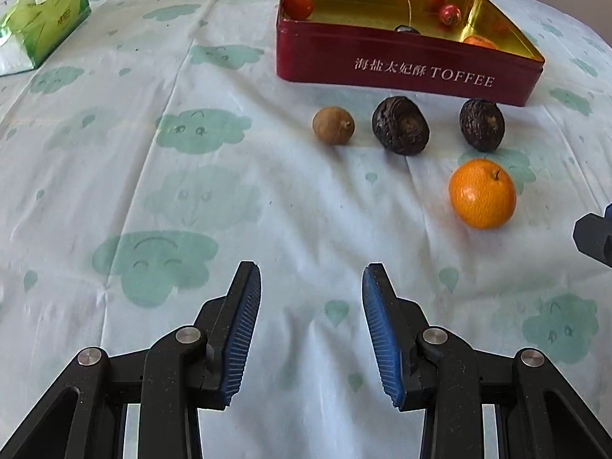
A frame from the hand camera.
After a 180-degree roll of the camera about its lens axis, is the small brown fruit at (x=333, y=126) pictured to the right or left of the orange at (x=482, y=192)? Format: JSON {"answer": "right"}
Seen from in front of a backlit sign showing this photo, does the orange at (x=482, y=192) appear to the left or right of the small brown fruit at (x=333, y=126)? Format: JSON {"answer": "right"}
